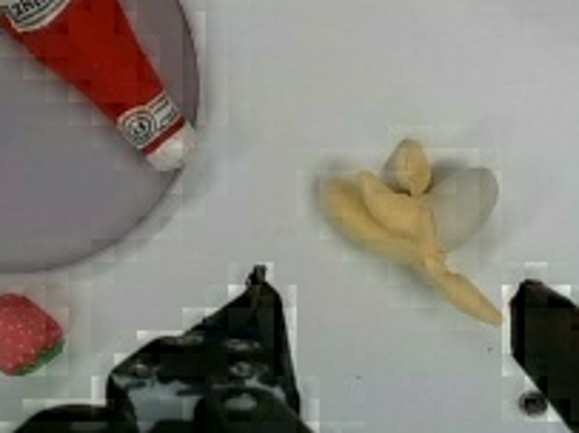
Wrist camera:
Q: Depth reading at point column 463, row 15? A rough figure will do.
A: The depth is 588 millimetres.
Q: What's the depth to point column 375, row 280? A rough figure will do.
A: Depth: 589 millimetres.
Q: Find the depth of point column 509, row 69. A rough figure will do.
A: 591 millimetres, roughly.
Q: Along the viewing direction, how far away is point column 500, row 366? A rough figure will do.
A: 596 millimetres or so.
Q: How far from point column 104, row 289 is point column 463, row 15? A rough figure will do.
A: Around 301 millimetres.
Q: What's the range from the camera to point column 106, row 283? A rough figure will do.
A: It's 581 millimetres away.
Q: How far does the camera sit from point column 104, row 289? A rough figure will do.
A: 581 millimetres, roughly.
